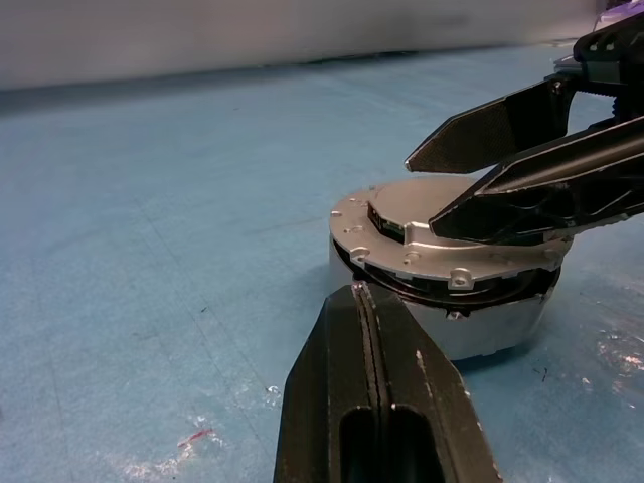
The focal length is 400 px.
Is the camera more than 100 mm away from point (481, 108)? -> Yes
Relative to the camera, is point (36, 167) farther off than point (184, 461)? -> Yes
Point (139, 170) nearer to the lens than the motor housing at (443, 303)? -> No
